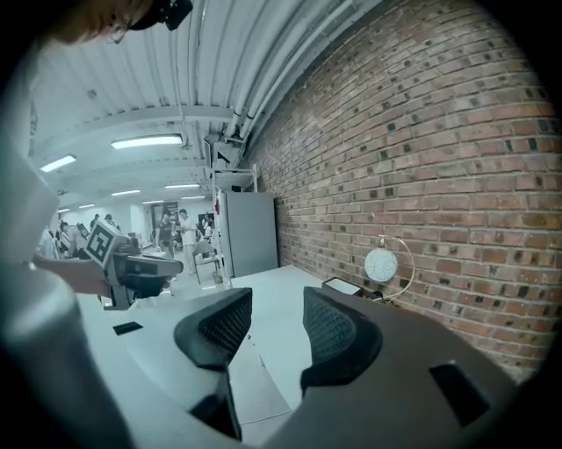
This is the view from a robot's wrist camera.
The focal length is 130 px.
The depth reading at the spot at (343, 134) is 655 mm.
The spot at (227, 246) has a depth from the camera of 1190 mm.
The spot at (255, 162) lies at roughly 2087 mm from the camera.
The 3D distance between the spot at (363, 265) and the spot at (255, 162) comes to 2080 mm.
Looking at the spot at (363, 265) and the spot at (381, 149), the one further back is the spot at (363, 265).
